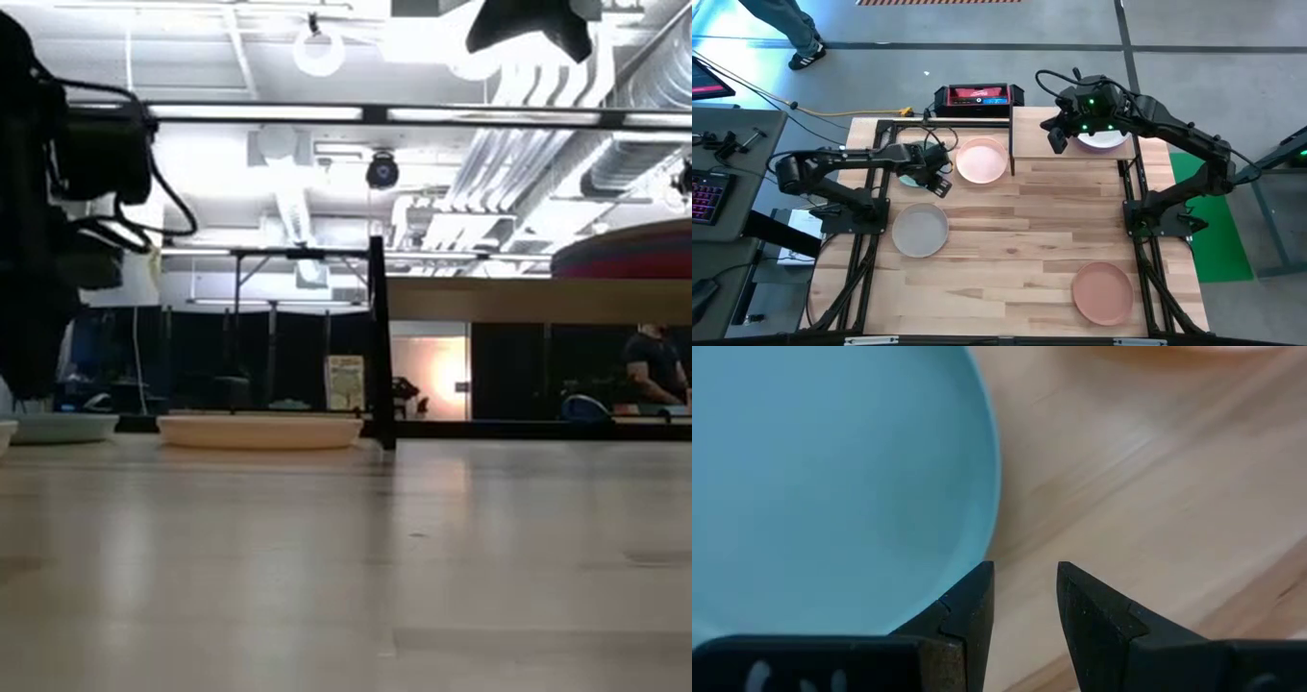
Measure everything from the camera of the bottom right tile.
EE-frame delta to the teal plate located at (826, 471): 8.7 cm to the left, 3.0 cm up and 3.9 cm forward.
